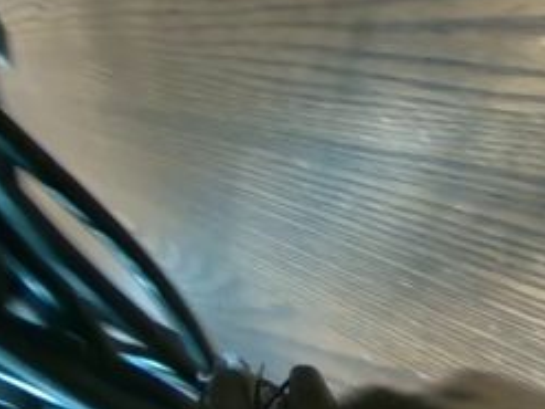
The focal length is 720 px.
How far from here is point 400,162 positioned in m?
0.19

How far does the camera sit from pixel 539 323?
174mm

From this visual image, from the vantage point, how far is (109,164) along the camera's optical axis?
44.4 centimetres

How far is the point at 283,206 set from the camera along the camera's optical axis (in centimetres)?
26.0

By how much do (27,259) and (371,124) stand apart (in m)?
0.09

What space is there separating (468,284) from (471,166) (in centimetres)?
4.0

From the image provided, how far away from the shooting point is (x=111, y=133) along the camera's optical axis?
1.320 feet

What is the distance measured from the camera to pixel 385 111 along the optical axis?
0.18 meters

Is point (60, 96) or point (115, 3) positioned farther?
point (60, 96)

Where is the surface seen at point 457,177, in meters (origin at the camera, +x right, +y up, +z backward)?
(0.044, 0.007, -0.169)

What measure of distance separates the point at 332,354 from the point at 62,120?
280mm

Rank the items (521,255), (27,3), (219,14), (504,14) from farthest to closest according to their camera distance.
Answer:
(27,3) → (219,14) → (521,255) → (504,14)

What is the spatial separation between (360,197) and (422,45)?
0.07 meters

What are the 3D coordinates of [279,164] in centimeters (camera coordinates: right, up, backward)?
(0.2, 1.4, -24.6)

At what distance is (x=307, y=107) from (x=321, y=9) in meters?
0.04

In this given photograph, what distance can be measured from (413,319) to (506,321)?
44mm

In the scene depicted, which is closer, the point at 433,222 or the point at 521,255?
the point at 521,255

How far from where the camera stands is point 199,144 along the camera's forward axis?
0.30 m

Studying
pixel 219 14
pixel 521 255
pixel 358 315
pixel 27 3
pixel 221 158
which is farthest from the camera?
pixel 27 3

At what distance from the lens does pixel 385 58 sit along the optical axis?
168mm

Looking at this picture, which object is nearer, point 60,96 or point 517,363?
point 517,363

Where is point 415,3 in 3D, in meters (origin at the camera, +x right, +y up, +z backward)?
(0.031, 0.043, -0.149)

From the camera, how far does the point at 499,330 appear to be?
190 millimetres
